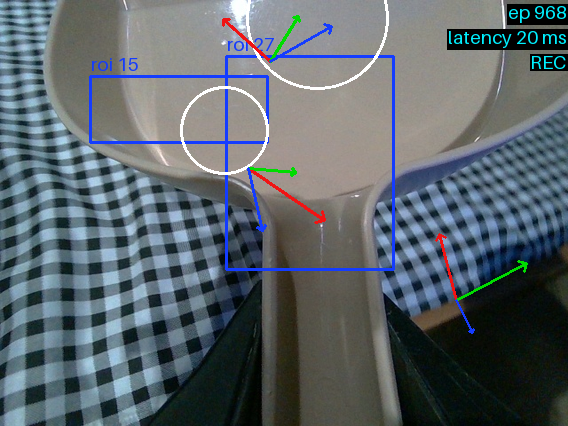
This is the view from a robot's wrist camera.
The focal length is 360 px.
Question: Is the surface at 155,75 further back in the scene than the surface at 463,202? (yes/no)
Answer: No.

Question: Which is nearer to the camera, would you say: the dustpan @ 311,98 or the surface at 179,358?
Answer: The dustpan @ 311,98.

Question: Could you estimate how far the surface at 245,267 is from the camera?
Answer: It's about 0.286 m away.

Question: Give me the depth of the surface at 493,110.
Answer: Maybe 0.162 m.

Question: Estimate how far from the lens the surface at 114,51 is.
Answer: I'd say 0.184 m.

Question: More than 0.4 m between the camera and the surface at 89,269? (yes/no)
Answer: No.

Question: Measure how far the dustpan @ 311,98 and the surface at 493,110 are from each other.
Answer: About 0.084 m, straight-line.

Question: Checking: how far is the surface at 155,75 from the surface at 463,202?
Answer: Approximately 0.315 m.

